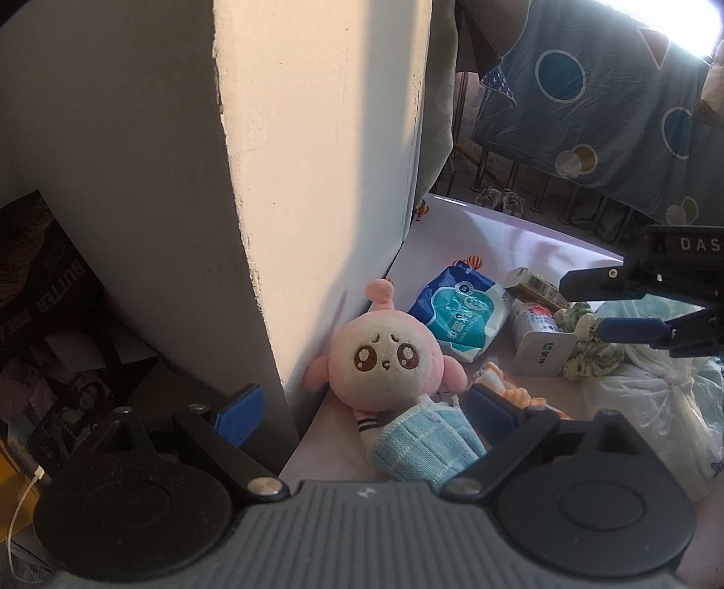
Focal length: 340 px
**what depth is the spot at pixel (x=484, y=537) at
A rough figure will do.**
It's about 5 centimeters away.

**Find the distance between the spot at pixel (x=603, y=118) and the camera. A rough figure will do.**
It's roughly 92 centimeters from the lens.

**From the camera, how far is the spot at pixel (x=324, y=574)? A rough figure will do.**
It's 4 centimeters away.

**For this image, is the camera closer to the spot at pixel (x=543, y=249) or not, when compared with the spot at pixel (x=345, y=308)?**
No.

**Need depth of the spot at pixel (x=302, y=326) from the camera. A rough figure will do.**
Roughly 25 centimeters from the viewpoint.

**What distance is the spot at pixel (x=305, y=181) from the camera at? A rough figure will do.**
18 centimeters.

